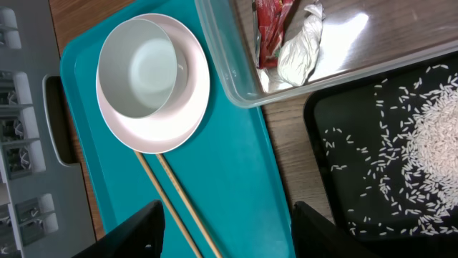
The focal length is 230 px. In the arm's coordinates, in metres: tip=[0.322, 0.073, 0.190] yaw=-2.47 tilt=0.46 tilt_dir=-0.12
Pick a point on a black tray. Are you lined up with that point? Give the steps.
Black tray: at (339, 107)
Spot straight below the gripper: (281, 140)
Gap right in the image: about 0.062 m
Gap up in the image: about 0.039 m
Image right, in the arm's axes = (cos(yaw), sin(yaw)) = (cos(-2.47), sin(-2.47)) = (-0.783, -0.622)
Image up, in the arm's axes = (-sin(yaw), cos(yaw)) = (0.622, -0.783)
Move = gap right * image right + gap up * image up = 0.062 * (-0.783, -0.622) + 0.039 * (0.622, -0.783) = (-0.024, -0.069) m
New position = tip + move = (0.322, 0.073) + (-0.024, -0.069) = (0.298, 0.004) m
Length of the move = sqrt((-0.024)^2 + (-0.069)^2) = 0.073 m
Lined up (within 0.02 m)? 0.073 >= 0.02, so no
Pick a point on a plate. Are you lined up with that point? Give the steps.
Plate: at (152, 135)
Spot straight below the gripper: (281, 140)
Gap right in the image: about -0.182 m
Gap up in the image: about -0.002 m
Image right, in the arm's axes = (cos(yaw), sin(yaw)) = (cos(-2.47), sin(-2.47)) = (-0.783, -0.622)
Image up, in the arm's axes = (-sin(yaw), cos(yaw)) = (0.622, -0.783)
Move = gap right * image right + gap up * image up = -0.182 * (-0.783, -0.622) + (-0.002) * (0.622, -0.783) = (0.141, 0.115) m
New position = tip + move = (0.322, 0.073) + (0.141, 0.115) = (0.463, 0.188) m
Length of the move = sqrt(0.141^2 + 0.115^2) = 0.182 m
Lined up (within 0.02 m)? 0.182 >= 0.02, so no
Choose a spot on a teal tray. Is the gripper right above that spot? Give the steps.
Teal tray: at (223, 164)
Spot straight below the gripper: (281, 140)
Gap right in the image: about -0.073 m
Gap up in the image: about -0.037 m
Image right, in the arm's axes = (cos(yaw), sin(yaw)) = (cos(-2.47), sin(-2.47)) = (-0.783, -0.622)
Image up, in the arm's axes = (-sin(yaw), cos(yaw)) = (0.622, -0.783)
Move = gap right * image right + gap up * image up = -0.073 * (-0.783, -0.622) + (-0.037) * (0.622, -0.783) = (0.034, 0.074) m
New position = tip + move = (0.322, 0.073) + (0.034, 0.074) = (0.356, 0.147) m
Length of the move = sqrt(0.034^2 + 0.074^2) = 0.081 m
Lined up (within 0.02 m)? 0.081 >= 0.02, so no
